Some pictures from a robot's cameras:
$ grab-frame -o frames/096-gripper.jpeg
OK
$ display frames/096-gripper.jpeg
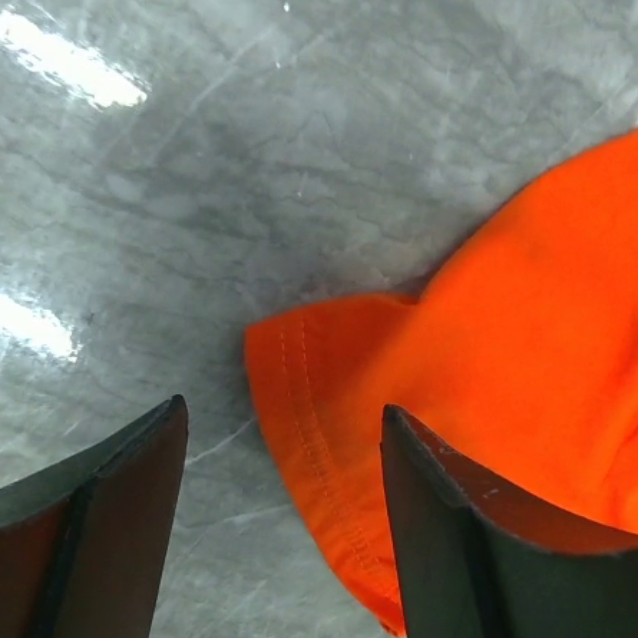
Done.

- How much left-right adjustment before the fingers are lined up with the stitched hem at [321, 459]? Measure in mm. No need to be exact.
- Right: 11 mm
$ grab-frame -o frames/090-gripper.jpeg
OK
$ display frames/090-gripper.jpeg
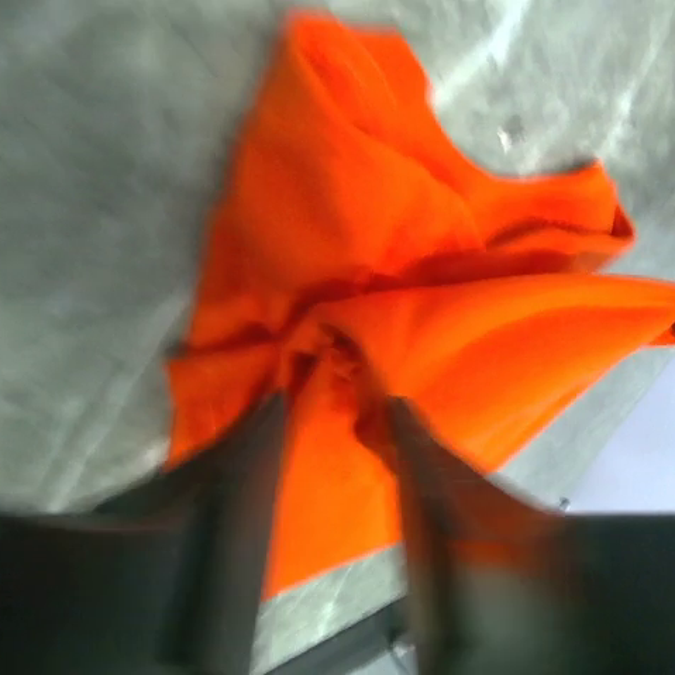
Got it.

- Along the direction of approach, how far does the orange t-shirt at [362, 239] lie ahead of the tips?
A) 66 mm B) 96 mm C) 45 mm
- C) 45 mm
